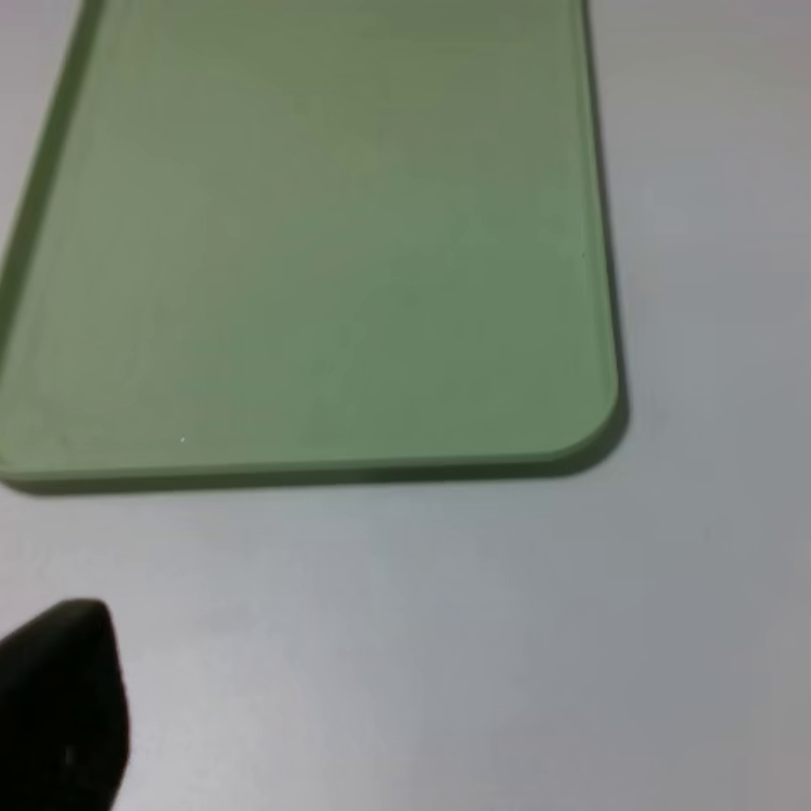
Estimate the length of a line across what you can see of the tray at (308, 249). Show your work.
Real size ≈ 25.6 cm
Edge pixels: (10, 243), (604, 230)
Apparent size = √((604 − 10)² + (243 − 230)²) = 594 px
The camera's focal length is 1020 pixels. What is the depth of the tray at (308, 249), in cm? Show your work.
Depth = focal length × real size / apparent size = 1020 × 25.6 / 594 = 44.0 cm
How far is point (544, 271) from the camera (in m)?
0.435
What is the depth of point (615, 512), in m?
0.376
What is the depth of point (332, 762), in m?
0.332
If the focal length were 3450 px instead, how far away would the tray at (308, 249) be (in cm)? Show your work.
Depth = focal length × real size / apparent size = 3450 × 25.6 / 594 = 148.7 cm
